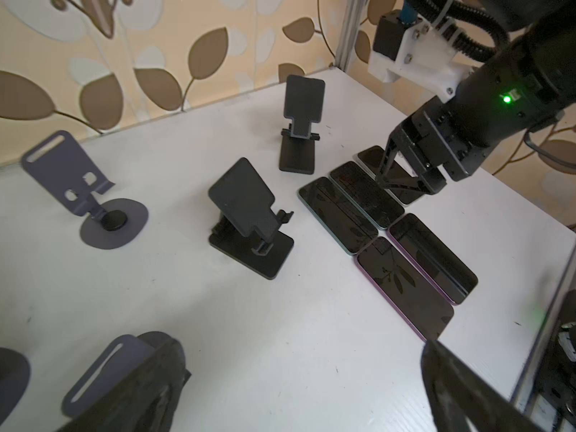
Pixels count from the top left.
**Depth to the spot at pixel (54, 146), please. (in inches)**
11.3 in.

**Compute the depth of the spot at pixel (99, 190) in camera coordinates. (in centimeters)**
34.2 cm.

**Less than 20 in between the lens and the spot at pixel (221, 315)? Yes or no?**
Yes.

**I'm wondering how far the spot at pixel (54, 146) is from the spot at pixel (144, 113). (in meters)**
0.278 m.

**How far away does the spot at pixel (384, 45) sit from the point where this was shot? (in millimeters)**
216 mm.

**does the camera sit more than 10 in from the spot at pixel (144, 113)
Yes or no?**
Yes.

